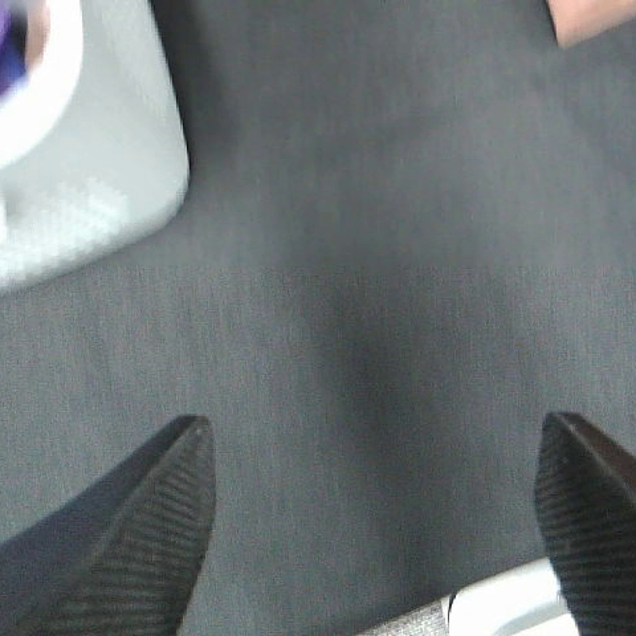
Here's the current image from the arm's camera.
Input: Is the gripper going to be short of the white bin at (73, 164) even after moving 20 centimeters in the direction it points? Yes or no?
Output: No.
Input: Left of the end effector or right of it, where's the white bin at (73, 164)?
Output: From the hand's current position, the white bin at (73, 164) is to the left.
